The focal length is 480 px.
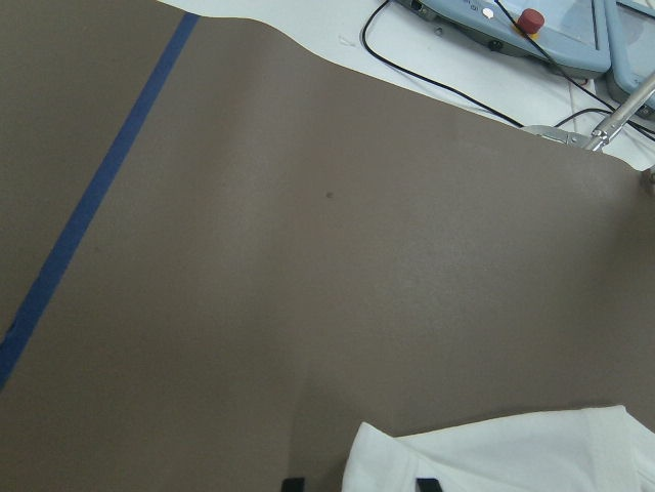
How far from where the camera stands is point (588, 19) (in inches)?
25.10

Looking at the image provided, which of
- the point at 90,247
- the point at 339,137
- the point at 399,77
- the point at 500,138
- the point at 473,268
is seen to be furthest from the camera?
the point at 399,77

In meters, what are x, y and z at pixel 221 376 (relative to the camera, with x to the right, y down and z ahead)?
(-0.050, 0.060, 0.223)

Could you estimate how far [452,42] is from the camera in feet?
1.901

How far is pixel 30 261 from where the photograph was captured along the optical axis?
0.733 feet

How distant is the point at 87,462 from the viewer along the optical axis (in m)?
0.193

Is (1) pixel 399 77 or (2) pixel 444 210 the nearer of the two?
(2) pixel 444 210

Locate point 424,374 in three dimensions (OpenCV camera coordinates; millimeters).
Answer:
(51, 66, 251)

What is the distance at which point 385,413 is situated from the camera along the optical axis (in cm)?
23.5

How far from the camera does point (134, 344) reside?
0.219m

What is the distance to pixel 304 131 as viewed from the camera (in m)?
0.308

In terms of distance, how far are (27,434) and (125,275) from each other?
78 mm

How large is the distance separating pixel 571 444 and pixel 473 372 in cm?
6.3

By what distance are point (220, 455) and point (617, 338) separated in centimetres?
24.7

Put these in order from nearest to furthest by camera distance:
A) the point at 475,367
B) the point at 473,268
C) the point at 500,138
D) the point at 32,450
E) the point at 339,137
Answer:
the point at 32,450, the point at 475,367, the point at 473,268, the point at 339,137, the point at 500,138

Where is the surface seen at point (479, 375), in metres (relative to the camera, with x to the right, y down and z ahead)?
(0.082, 0.069, 0.259)

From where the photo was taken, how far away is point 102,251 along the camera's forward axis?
0.235 meters

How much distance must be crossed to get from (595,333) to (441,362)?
11.1cm

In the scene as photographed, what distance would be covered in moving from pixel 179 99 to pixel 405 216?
6.19 inches

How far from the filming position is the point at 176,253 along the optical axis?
0.245m

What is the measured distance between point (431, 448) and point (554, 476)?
6.8 cm

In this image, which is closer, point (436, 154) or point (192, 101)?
point (192, 101)
